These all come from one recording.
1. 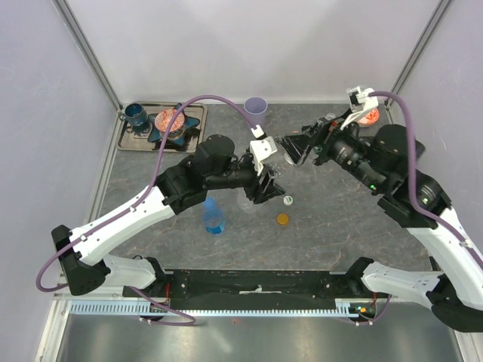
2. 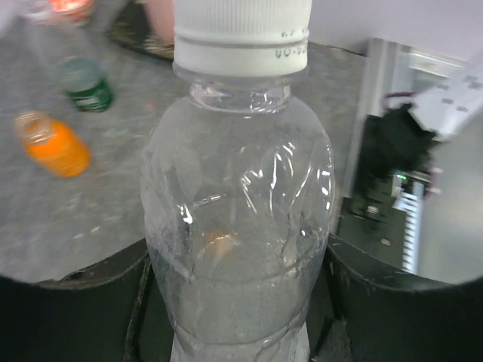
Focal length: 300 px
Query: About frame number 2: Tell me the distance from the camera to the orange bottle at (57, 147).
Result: roughly 0.404 meters
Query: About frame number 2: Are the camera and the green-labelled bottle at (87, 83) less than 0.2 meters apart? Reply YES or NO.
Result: NO
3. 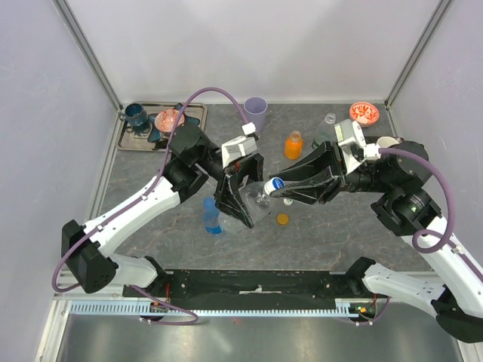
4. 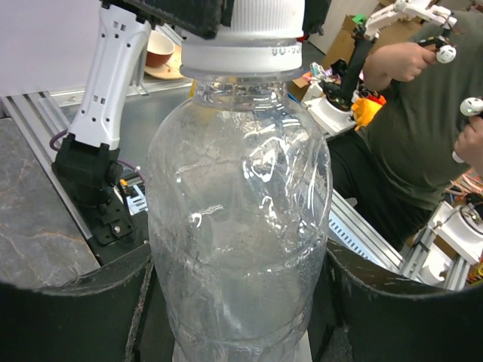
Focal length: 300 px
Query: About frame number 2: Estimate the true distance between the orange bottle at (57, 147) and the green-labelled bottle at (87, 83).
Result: roughly 0.098 meters
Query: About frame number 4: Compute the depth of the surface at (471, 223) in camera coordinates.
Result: roughly 0.821 meters
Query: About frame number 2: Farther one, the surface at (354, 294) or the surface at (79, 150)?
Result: the surface at (79, 150)
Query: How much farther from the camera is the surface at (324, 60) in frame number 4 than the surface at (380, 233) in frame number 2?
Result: 2.736 meters
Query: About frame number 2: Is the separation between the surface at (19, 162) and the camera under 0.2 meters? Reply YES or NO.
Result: NO
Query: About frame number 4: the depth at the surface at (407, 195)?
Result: roughly 0.969 meters
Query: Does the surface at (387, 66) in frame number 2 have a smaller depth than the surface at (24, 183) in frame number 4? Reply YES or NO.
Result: NO
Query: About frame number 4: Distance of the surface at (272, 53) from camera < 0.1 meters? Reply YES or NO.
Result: YES
